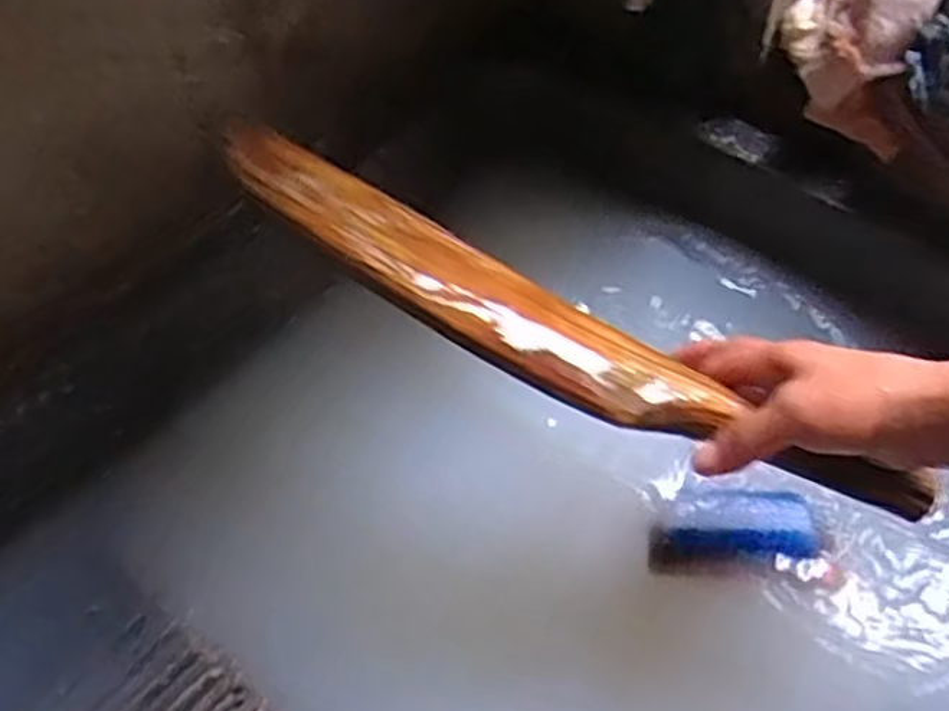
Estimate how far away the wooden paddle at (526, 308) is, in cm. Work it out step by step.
Edge pixels: (224, 157), (920, 519)
Real span ≈ 36.8 cm
Apparent span = √((920 - 224)² + (519 - 157)²) = 785 px
Focal length ≈ 890 px
Distance = focal length × real span / apparent span = 890 × 36.8 / 785 = 41.7 cm
